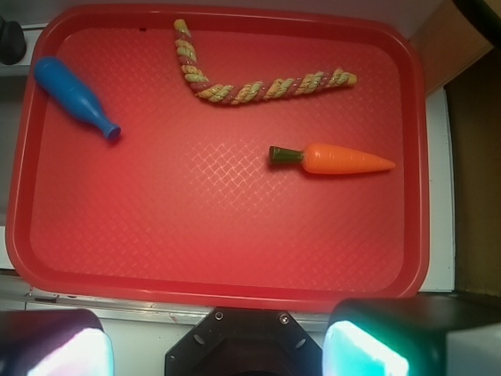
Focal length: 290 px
With x increasing to the right across the image, is the x-coordinate of the blue bottle near (72,96) greater than that of the orange toy carrot?
(A) yes
(B) no
=> B
To make space for a caption beside the orange toy carrot, away from the blue bottle near (72,96), should the image be padded on the left or right edge?
(A) right
(B) left
=> A
In a coordinate system for this image where y increases upward, would the orange toy carrot get a lower y value than the blue bottle near (72,96)?
(A) yes
(B) no
=> A
